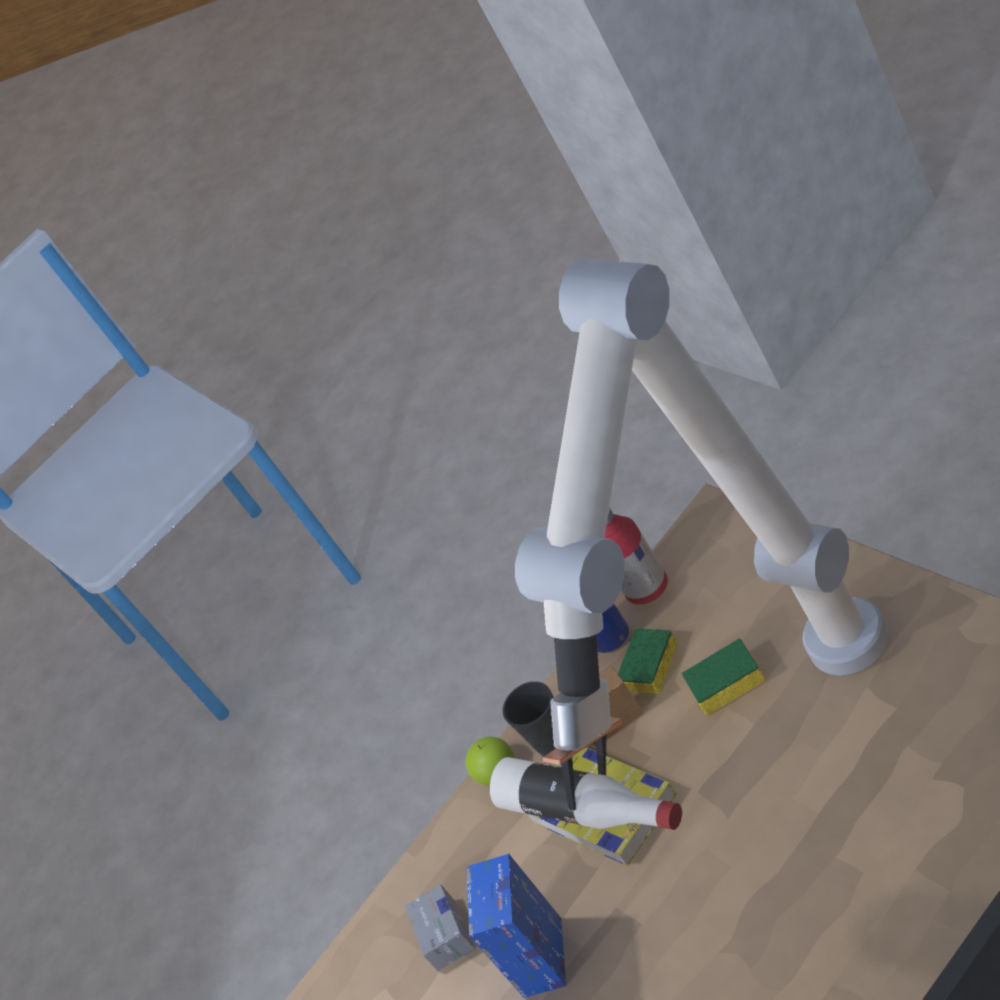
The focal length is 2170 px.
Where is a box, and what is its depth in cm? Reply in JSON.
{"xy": [515, 926], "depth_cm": 263.8}
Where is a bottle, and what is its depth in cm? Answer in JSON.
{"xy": [590, 797], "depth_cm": 244.1}
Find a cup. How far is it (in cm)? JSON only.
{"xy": [531, 715], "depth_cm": 298.3}
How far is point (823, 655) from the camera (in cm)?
285.6
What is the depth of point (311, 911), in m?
3.898
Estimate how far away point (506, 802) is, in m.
2.511
